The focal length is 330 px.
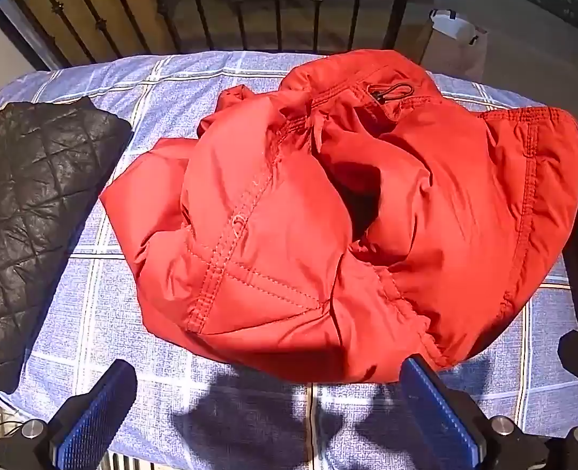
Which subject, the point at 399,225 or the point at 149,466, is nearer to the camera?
the point at 399,225

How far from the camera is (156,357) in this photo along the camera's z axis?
0.39m

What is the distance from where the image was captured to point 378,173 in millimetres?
160

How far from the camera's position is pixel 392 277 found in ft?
0.55

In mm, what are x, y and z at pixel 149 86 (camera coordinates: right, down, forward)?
(-264, -296, 557)

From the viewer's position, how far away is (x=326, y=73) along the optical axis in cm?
25.4

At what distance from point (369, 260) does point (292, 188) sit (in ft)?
0.19

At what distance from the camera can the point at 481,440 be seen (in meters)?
0.06

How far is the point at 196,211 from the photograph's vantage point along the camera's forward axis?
0.554 feet

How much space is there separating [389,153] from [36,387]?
1.810 feet

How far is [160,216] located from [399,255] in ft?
0.45

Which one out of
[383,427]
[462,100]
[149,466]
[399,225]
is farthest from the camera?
[149,466]

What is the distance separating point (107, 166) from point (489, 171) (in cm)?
50.8

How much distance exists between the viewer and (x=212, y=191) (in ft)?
0.57

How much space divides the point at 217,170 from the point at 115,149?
39.2cm

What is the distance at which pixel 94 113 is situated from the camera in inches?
17.55

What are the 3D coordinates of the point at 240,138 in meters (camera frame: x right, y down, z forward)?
(-0.028, -0.057, 0.189)

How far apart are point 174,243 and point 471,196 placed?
167 millimetres

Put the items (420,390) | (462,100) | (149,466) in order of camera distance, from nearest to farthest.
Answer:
(420,390) → (462,100) → (149,466)

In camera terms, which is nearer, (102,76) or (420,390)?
(420,390)

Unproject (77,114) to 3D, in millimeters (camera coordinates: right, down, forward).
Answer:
(-342, -208, 438)

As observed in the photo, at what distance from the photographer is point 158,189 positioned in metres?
0.20
